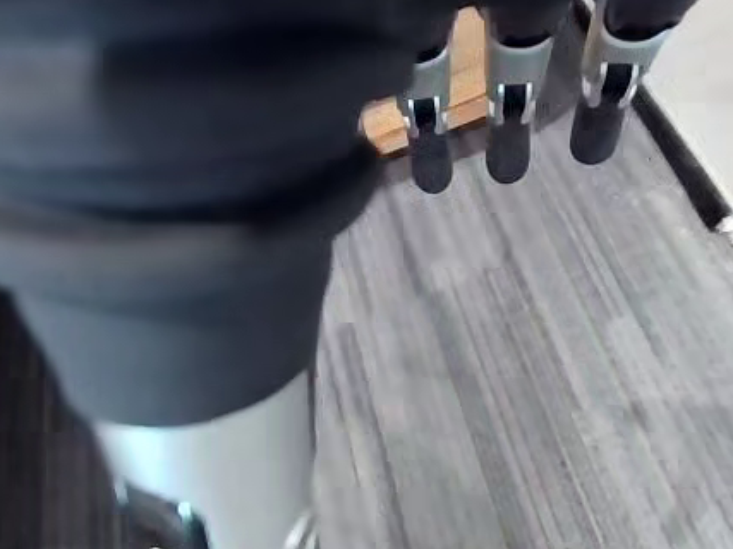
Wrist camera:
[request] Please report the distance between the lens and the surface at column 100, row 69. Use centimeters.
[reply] about 6.7 cm
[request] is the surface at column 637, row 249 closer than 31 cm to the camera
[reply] nope
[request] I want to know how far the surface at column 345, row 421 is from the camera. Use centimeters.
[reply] about 70.8 cm
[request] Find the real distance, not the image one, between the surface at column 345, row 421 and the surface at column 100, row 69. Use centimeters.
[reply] about 67.6 cm
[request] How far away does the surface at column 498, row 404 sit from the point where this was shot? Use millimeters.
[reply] about 655 mm
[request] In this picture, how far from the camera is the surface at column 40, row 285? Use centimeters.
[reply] about 8.7 cm
